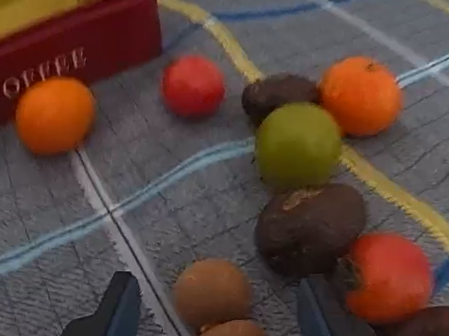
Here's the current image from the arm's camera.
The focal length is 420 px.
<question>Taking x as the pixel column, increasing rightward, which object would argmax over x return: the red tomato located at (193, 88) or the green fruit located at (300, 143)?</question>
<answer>the green fruit</answer>
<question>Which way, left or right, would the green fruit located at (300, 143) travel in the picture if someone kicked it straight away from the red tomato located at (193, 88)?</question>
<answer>right</answer>
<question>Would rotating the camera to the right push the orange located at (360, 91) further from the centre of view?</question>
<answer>no</answer>
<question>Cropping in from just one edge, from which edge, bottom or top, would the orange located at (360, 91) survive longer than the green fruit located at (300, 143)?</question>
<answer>bottom</answer>
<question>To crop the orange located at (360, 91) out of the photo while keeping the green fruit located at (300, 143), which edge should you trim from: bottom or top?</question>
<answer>top</answer>
